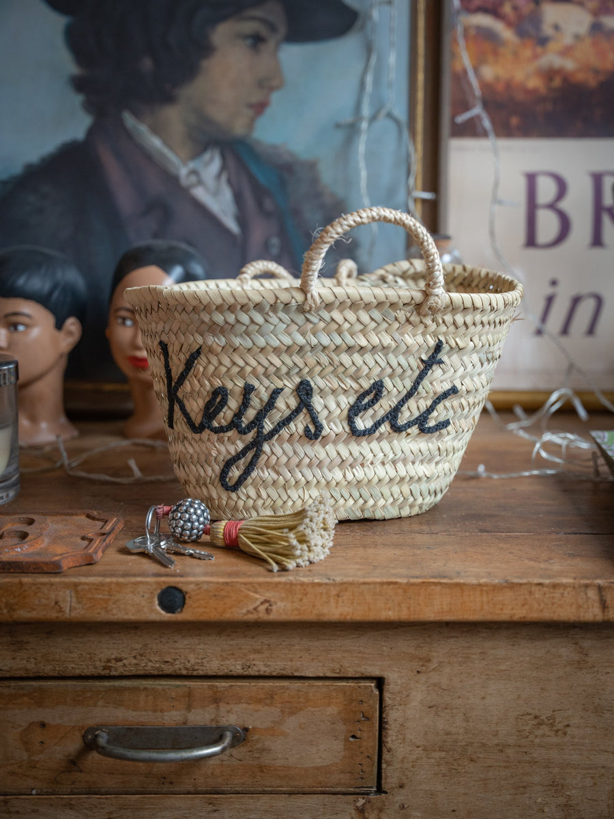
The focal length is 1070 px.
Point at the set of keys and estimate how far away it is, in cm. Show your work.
Location: (163, 544)
Edge pixels: (135, 537), (213, 559)
Apparent span = √((213 − 135)² + (559 − 537)²) = 81 px
Real span ≈ 5.3 cm
Distance = focal length × real span / apparent span = 1070 × 5.3 / 81 = 70.0 cm
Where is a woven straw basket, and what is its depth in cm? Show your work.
Location: (326, 377)
Edge pixels: (162, 407), (503, 341)
Apparent span = √((503 − 162)² + (407 − 341)²) = 347 px
Real span ≈ 23.0 cm
Distance = focal length × real span / apparent span = 1070 × 23.0 / 347 = 70.9 cm
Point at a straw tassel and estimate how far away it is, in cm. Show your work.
Location: (278, 535)
Edge pixels: (172, 529), (332, 535)
Apparent span = √((332 − 172)² + (535 − 529)²) = 160 px
Real span ≈ 10.3 cm
Distance = focal length × real span / apparent span = 1070 × 10.3 / 160 = 68.9 cm
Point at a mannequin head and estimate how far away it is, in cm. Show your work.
Location: (127, 330)
Edge pixels: (129, 437), (157, 240)
Apparent span = √((157 − 129)² + (437 − 240)²) = 199 px
Real span ≈ 17.6 cm
Distance = focal length × real span / apparent span = 1070 × 17.6 / 199 = 94.6 cm
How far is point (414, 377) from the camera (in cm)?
70.7
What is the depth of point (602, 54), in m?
1.01
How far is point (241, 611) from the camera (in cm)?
65.6
